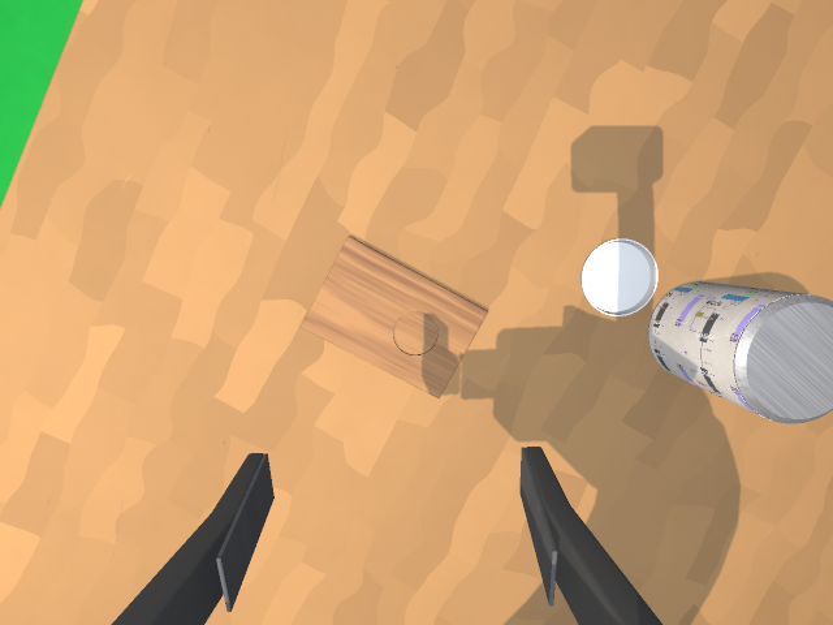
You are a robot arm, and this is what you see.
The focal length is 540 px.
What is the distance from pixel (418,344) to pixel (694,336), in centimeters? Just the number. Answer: 18.1
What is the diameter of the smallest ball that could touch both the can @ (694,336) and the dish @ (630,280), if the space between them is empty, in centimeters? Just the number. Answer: 0.9
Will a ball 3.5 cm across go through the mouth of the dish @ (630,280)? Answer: yes
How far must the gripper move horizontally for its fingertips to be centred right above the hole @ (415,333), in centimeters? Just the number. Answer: 1.7
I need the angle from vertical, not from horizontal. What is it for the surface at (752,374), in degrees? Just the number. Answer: 88
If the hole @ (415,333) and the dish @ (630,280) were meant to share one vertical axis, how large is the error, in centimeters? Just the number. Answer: 15.3
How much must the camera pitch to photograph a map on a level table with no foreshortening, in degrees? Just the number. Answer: 8
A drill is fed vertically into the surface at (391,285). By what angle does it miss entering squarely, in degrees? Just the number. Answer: 0
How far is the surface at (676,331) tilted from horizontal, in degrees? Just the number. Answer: 90
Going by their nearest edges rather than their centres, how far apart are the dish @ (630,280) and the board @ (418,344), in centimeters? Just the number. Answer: 7.1
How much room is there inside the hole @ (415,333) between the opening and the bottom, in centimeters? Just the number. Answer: 0.3
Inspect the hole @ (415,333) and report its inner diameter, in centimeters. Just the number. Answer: 3.2
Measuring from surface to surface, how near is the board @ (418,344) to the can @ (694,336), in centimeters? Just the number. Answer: 12.2
